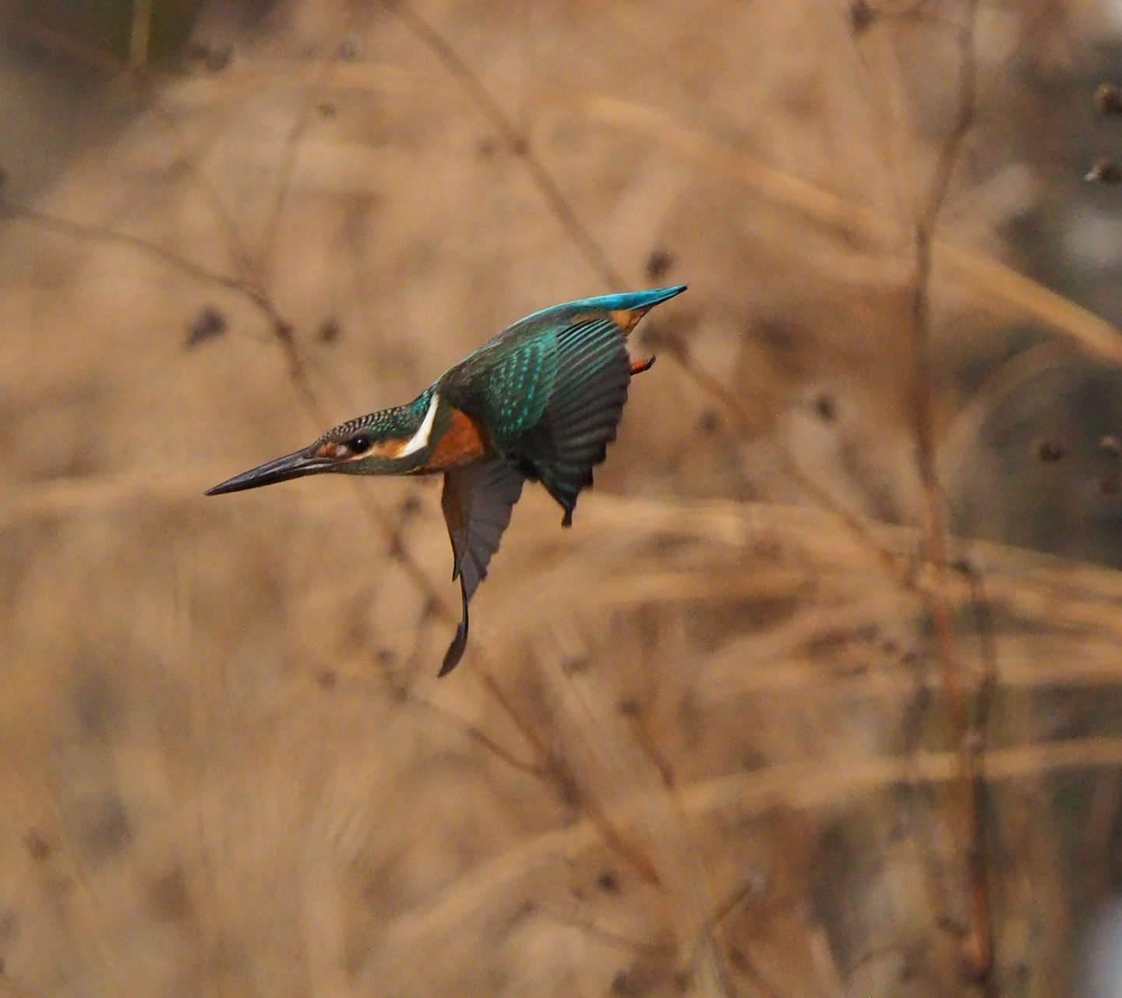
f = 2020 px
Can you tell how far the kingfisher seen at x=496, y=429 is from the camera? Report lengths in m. The distance from the camera to the kingfisher seen at x=496, y=429 is 0.616m.
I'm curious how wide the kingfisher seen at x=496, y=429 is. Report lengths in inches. The width across the kingfisher seen at x=496, y=429 works out to 2.3in.
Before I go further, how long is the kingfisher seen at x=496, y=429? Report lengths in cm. The longest measurement of the kingfisher seen at x=496, y=429 is around 16.0cm.
